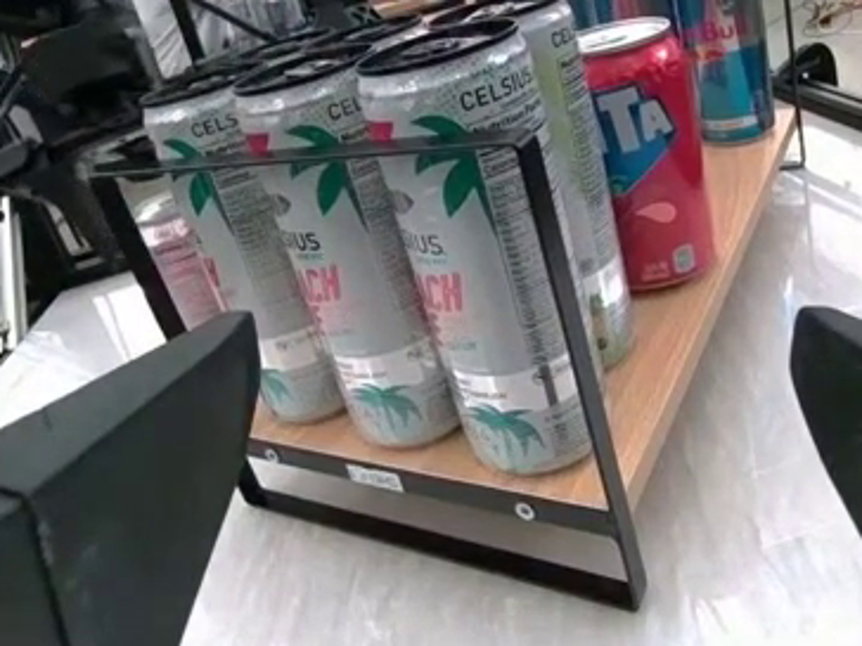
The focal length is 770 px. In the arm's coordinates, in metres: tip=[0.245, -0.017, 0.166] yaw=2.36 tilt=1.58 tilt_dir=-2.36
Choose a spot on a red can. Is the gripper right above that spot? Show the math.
Red can: at (638, 74)
Going straight down, the gripper lands: below the image
Offset right in the image ≈ 0.065 m
Offset up in the image ≈ 0.240 m
Image right, in the arm's axes = (cos(yaw), sin(yaw)) = (cos(2.36), sin(2.36)) = (-0.710, 0.704)
Image up, in the arm's axes = (-sin(yaw), cos(yaw)) = (-0.704, -0.710)
Move = offset right × image right + offset up × image up = 0.065 × (-0.710, 0.704) + 0.240 × (-0.704, -0.710) = (-0.215, -0.125) m
Goal = tip + move = (0.245, -0.017) + (-0.215, -0.125) = (0.030, -0.142) m
Distance to move = √((-0.215)² + (-0.125)²) = 0.249 m
Lined up (within 0.02 m)? 0.249 ≥ 0.02, so no
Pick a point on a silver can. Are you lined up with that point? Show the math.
Silver can: at (190, 124)
Going straight down, the gripper lands: below the image
Offset right in the image ≈ -0.112 m
Offset up in the image ≈ 0.191 m
Image right, in the arm's axes = (cos(yaw), sin(yaw)) = (cos(2.36), sin(2.36)) = (-0.710, 0.704)
Image up, in the arm's axes = (-sin(yaw), cos(yaw)) = (-0.704, -0.710)
Move = offset right × image right + offset up × image up = -0.112 × (-0.710, 0.704) + 0.191 × (-0.704, -0.710) = (-0.055, -0.214) m
Goal = tip + move = (0.245, -0.017) + (-0.055, -0.214) = (0.190, -0.231) m
Distance to move = √((-0.055)² + (-0.214)²) = 0.221 m
Lined up (within 0.02 m)? 0.221 ≥ 0.02, so no
